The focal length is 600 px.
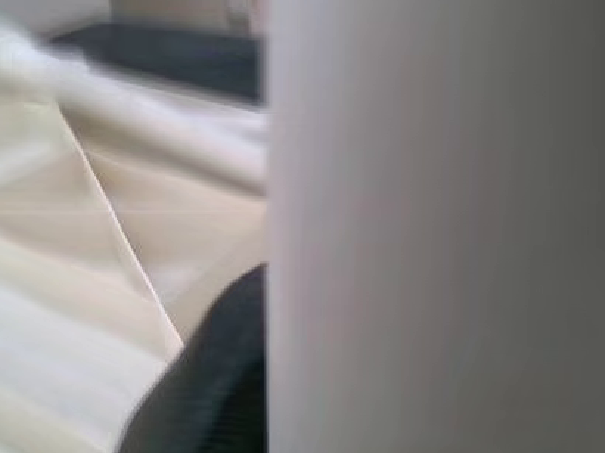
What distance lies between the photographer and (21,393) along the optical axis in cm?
23.0

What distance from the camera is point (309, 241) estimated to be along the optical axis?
60 mm

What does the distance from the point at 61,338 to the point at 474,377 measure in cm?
23.0

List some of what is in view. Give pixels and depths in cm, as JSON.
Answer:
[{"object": "leg", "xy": [503, 220], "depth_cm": 4.8}]

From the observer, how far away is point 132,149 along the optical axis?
38.7cm

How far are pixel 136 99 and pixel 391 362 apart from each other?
371 mm

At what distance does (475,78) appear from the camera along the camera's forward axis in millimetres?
46

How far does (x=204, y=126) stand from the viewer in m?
0.372

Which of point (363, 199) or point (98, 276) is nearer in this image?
point (363, 199)

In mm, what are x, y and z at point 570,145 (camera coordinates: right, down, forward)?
(21, -6, 45)

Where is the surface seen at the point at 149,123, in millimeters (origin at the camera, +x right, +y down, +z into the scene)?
(-95, -65, 385)

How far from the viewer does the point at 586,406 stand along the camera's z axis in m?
0.055

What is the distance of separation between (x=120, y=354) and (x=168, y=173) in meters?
0.147

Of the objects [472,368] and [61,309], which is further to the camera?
[61,309]

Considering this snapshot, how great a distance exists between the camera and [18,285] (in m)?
0.280

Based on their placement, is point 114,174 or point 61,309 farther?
point 114,174

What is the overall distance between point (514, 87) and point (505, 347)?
0.023 metres

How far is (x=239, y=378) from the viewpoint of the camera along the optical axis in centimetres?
7.0
